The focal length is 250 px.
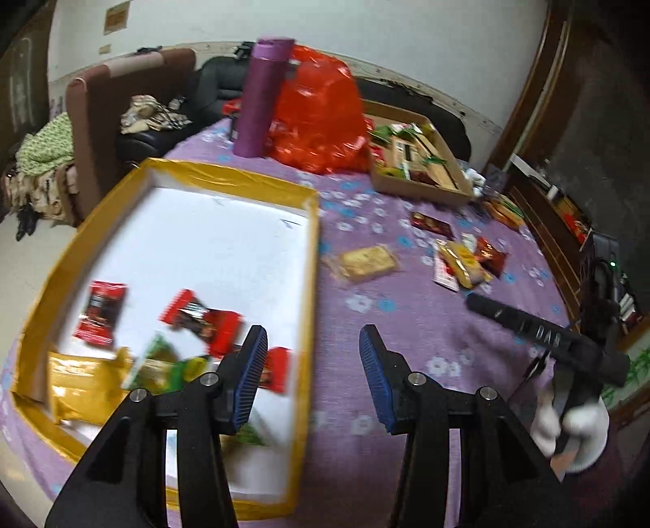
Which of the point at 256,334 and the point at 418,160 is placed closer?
the point at 256,334

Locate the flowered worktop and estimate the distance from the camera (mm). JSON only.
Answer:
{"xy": [406, 317], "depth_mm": 254}

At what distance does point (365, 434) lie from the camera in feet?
0.539

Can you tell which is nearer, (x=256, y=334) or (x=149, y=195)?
(x=256, y=334)

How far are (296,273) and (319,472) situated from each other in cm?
18.5

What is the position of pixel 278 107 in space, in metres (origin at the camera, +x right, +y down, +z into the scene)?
(-0.063, -0.289, 0.388)

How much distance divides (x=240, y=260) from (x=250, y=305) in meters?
0.052

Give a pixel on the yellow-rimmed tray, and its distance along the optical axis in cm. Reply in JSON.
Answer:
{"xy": [313, 244], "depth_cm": 23.2}

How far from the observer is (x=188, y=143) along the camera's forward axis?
0.387 metres

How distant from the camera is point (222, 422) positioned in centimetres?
6.2

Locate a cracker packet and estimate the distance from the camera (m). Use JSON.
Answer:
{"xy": [366, 262], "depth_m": 0.276}

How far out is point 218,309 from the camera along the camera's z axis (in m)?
0.205

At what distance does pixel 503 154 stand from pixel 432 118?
23.29 inches

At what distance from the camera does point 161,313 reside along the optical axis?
185 millimetres

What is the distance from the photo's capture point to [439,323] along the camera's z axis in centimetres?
25.8

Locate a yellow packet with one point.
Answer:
(81,382)

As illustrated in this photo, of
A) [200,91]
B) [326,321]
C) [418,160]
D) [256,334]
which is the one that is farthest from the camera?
[200,91]

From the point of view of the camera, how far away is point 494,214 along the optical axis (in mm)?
492

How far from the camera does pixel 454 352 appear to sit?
235 millimetres

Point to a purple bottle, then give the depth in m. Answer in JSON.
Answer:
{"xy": [264, 98], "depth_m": 0.327}

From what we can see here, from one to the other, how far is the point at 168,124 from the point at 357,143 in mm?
1127

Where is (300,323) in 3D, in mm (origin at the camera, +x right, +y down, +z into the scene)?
(-11, 48, 208)

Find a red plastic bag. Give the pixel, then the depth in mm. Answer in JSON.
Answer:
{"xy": [321, 118], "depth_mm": 362}
